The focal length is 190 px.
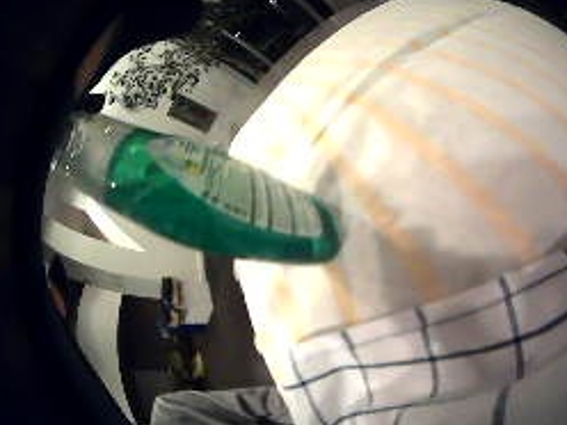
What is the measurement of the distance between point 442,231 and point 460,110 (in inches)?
3.54

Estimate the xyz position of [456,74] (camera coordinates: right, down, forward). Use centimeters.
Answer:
(13.0, -11.9, 7.7)

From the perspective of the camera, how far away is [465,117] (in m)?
0.07

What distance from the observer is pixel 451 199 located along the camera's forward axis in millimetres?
76

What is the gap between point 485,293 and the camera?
1.80 inches

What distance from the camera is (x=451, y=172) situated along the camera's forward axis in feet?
0.26

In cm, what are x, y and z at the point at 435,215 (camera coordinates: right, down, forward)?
(8.6, 0.2, 8.3)

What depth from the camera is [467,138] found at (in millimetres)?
70

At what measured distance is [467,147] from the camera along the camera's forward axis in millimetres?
70

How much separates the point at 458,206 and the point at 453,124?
6.0 cm

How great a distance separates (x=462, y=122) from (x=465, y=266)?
9.5 cm

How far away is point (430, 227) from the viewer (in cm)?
8.4

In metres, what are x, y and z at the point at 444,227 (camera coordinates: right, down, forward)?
(0.088, 0.008, 0.077)

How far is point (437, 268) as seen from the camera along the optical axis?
74 mm

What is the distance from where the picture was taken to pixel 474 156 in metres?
0.07
